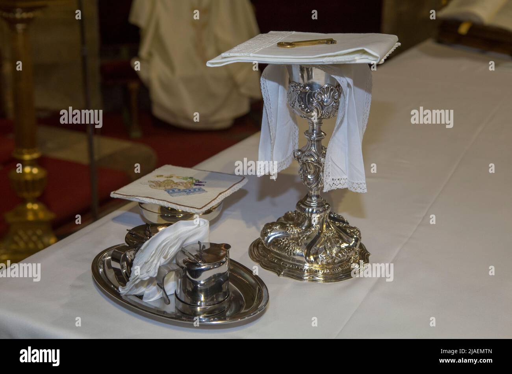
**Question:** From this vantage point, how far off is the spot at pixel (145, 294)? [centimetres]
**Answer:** About 106 cm.

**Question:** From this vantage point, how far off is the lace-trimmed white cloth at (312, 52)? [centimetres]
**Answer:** About 104 cm.

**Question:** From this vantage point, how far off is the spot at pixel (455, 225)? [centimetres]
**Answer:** About 129 cm.

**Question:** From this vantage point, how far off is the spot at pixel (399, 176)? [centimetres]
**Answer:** About 148 cm.

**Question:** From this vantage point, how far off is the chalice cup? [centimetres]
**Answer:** About 116 cm.

